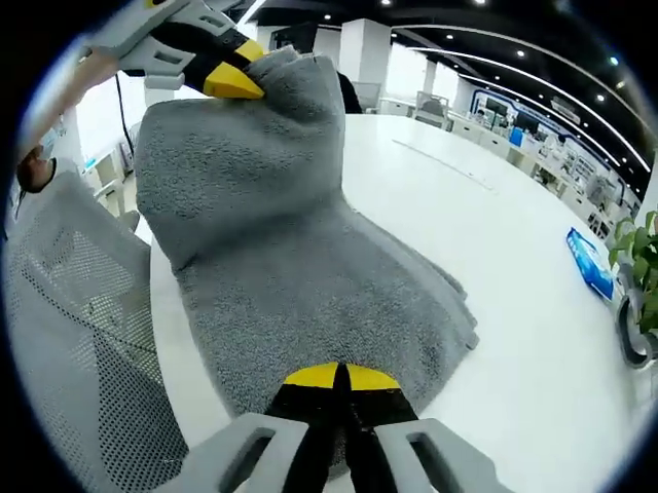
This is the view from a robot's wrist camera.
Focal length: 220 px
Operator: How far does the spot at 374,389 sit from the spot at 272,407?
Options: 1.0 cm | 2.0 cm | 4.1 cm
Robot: 4.1 cm
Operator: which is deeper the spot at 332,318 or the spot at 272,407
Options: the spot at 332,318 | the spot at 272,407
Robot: the spot at 332,318
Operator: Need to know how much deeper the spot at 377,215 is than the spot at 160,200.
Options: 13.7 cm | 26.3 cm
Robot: 13.7 cm
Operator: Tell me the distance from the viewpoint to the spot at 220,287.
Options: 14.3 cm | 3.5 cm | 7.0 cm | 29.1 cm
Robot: 14.3 cm
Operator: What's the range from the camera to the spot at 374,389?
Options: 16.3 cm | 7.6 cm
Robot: 7.6 cm
